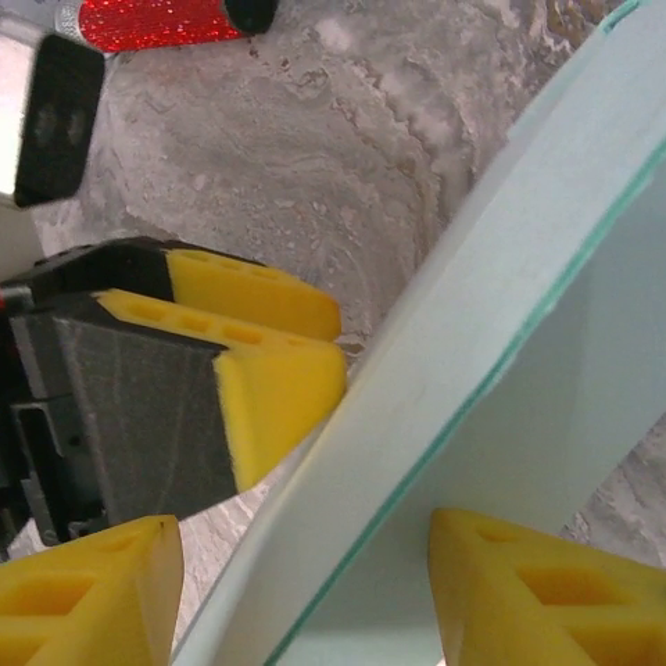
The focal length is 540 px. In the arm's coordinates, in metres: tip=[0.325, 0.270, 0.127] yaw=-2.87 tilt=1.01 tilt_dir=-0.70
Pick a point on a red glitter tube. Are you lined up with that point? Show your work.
Red glitter tube: pixel (117, 27)
Going straight down, the gripper lands at: (534, 524)
Offset right in the image ≈ -0.219 m
Offset up in the image ≈ 0.332 m
Image right, in the arm's axes = (cos(yaw), sin(yaw)) = (cos(-2.87), sin(-2.87)) = (-0.963, -0.268)
Image up, in the arm's axes = (-sin(yaw), cos(yaw)) = (0.268, -0.963)
Move = offset right · image right + offset up · image up = -0.219 · (-0.963, -0.268) + 0.332 · (0.268, -0.963) = (0.300, -0.261) m
Goal = tip + move = (0.325, 0.270) + (0.300, -0.261) = (0.625, 0.009) m
Length of the move = √(0.300² + (-0.261)²) = 0.398 m
Lined up (within 0.02 m)? 0.398 ≥ 0.02, so no
